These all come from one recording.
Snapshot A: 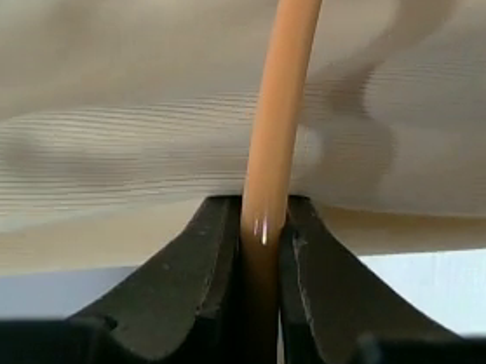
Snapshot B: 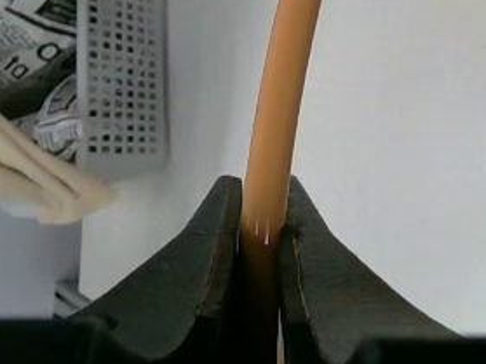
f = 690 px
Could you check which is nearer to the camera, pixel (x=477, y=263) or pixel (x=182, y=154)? pixel (x=477, y=263)
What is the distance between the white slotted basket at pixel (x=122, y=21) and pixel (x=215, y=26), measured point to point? about 9.0cm
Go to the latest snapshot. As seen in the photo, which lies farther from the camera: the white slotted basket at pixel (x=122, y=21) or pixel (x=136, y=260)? pixel (x=136, y=260)
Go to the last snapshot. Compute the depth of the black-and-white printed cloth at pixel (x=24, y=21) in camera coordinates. about 55.6cm
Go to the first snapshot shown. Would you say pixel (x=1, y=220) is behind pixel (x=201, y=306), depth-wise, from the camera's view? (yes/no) yes
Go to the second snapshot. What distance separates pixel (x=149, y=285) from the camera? about 8.9cm
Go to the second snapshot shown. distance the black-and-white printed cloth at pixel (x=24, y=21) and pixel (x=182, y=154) about 18.5cm
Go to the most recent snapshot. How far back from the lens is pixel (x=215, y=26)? about 59.7cm
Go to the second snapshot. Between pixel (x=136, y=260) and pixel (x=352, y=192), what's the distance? about 34.0cm
